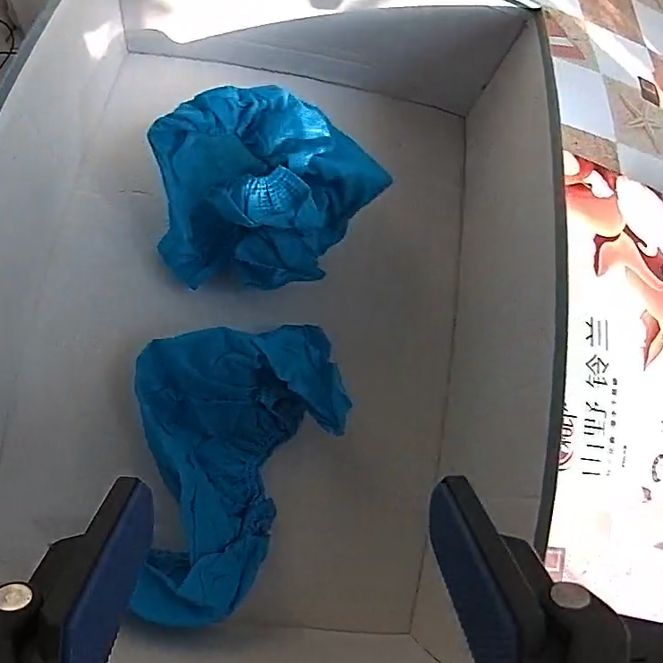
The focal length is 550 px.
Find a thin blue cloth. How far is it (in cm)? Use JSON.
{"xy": [221, 398], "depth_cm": 21.6}
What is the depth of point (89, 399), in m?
0.23
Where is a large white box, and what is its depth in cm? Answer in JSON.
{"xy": [7, 414], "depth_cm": 22.6}
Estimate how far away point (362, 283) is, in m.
0.26
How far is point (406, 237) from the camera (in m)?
0.27
